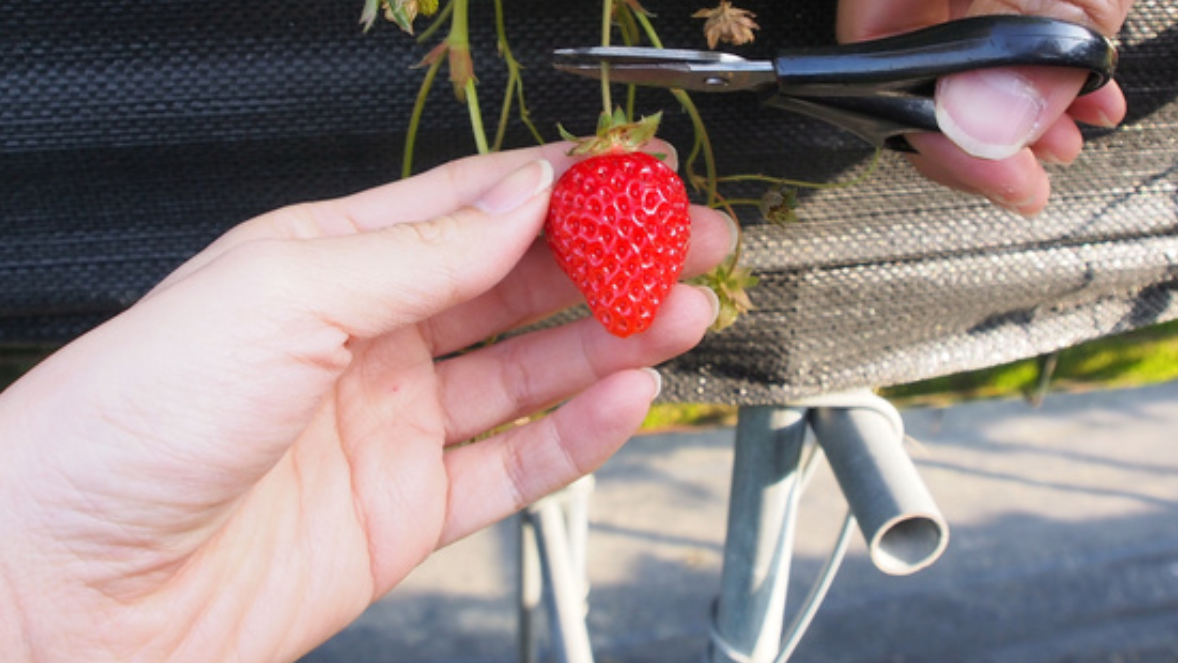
**Question:** What is the distance between the camera and pixel 54,612 (centimeters)?
**Answer:** 43.8 cm.

**Question:** Could you work out the distance between the black scissor handle seen at 946,58 and pixel 210,334 (centimeters)?
**Answer:** 22.0 cm.

**Question:** depth check: pixel 210,334 beyond pixel 1159,120?
**Answer:** No.

**Question:** How far is the black scissor handle seen at 946,58 from me, looking through this camera (centimeters)?
**Answer:** 38.6 cm.

